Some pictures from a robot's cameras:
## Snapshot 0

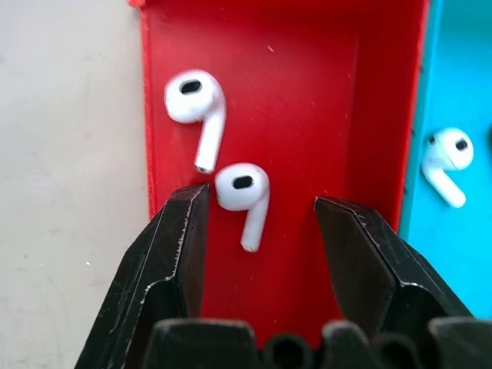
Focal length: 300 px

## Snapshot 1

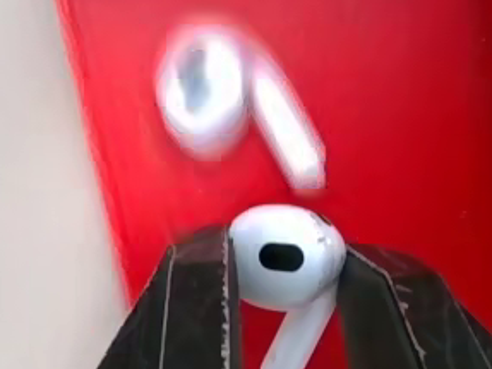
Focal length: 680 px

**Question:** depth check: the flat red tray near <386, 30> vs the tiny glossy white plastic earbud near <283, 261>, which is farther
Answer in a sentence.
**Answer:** The flat red tray is the more distant one.

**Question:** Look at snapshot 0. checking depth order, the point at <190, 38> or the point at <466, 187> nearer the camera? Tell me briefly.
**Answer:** Going with the point at <190, 38>.

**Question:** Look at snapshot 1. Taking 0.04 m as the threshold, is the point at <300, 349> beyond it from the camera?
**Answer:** Yes.

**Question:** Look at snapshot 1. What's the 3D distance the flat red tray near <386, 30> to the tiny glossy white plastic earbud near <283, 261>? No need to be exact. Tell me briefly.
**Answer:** approx 0.05 m

